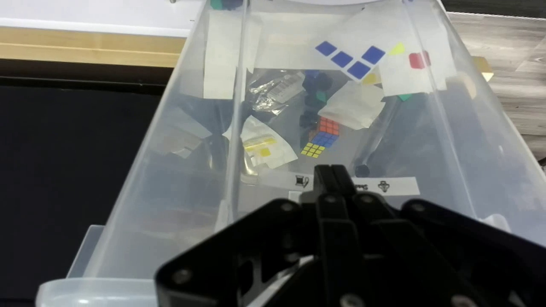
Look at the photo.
What's the distance from my viewpoint to the spot at (x=64, y=84) (millimetres)? Answer in JSON.
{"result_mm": 405}

What's the distance from my viewpoint to the spot at (x=166, y=47) (millimetres)? Answer in JSON.
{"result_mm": 422}

What's the distance from my viewpoint to the spot at (x=228, y=228) (millimetres)? Answer in JSON.
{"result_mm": 106}

What's the distance from my viewpoint to the spot at (x=117, y=60) (millimetres)? Answer in JSON.
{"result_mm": 416}

What's the distance from my viewpoint to the spot at (x=117, y=35) (millimetres)? Answer in JSON.
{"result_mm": 424}

What's the distance from my viewpoint to the spot at (x=298, y=208) (millimetres)? Answer in JSON.
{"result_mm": 120}

Give me the depth of the spot at (x=115, y=35). Report lengths in millimetres. Answer in JSON.
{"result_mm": 424}

